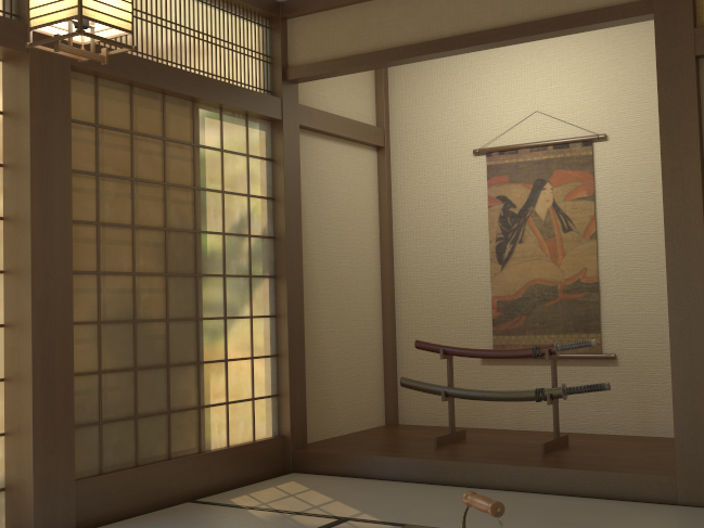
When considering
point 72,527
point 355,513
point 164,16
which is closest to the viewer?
point 72,527

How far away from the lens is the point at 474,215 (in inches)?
275

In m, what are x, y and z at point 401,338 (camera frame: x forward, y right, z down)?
(7.26, 0.37, 0.56)

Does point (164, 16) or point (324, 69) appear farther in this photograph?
point (324, 69)

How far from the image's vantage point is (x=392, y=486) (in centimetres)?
546

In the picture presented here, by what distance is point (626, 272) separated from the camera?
642 cm

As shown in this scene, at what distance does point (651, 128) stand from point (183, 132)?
10.0 ft

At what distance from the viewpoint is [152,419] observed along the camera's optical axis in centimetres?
509

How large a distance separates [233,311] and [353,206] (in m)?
1.59

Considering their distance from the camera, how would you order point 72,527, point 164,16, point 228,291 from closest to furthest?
point 72,527 < point 164,16 < point 228,291

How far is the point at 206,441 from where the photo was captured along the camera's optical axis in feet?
17.9

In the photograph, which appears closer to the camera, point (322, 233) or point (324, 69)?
point (324, 69)

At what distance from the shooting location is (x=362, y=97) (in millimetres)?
7177

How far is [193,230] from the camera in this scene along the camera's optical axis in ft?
17.9

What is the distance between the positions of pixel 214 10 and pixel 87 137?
138cm

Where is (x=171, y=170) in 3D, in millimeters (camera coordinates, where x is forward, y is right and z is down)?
(5315, -1004, -520)

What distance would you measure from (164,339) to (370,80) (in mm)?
2993

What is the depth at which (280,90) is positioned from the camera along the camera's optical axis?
6133 millimetres

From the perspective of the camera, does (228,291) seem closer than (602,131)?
Yes

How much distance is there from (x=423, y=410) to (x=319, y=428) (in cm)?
102

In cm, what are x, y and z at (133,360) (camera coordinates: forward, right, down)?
(499, -114, 50)

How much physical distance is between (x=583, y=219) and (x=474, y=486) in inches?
83.0

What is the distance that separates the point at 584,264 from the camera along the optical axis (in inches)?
258
